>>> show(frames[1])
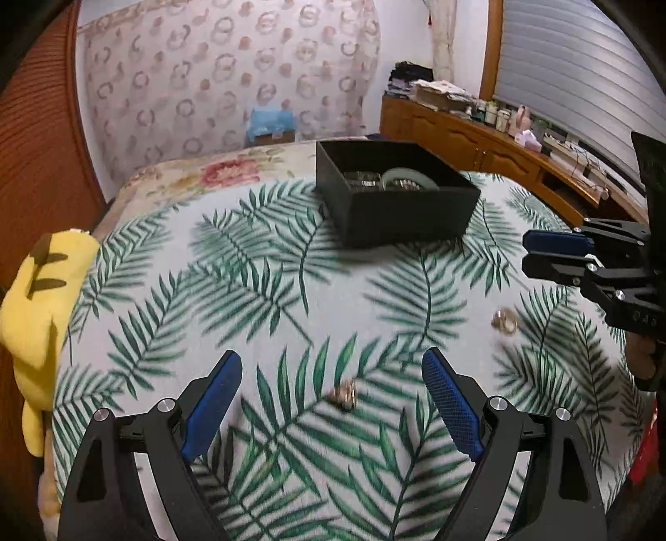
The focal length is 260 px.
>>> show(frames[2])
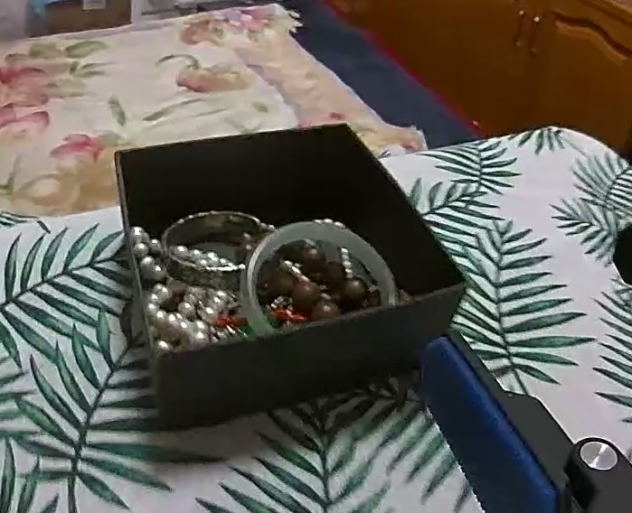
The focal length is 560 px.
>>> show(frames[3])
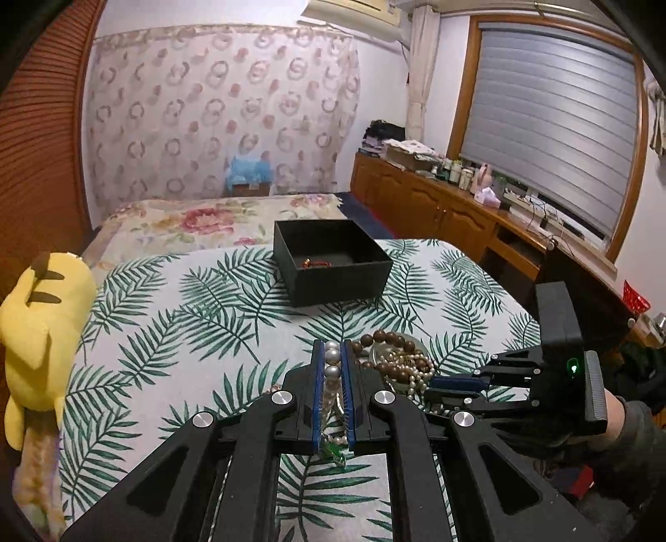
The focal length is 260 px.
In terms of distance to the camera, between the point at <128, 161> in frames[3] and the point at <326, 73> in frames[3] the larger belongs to the point at <326, 73> in frames[3].
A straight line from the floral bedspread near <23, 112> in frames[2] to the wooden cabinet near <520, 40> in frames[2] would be 1274 mm long.
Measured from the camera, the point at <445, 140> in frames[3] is 1749 mm away.
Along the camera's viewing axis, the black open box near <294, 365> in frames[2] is 208 mm out.
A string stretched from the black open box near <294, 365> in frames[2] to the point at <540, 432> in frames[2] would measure 130 mm.
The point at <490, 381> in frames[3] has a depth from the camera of 199 mm.
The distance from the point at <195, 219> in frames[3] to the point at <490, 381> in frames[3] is 1247 mm.
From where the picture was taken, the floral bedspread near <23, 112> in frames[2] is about 907 mm away.
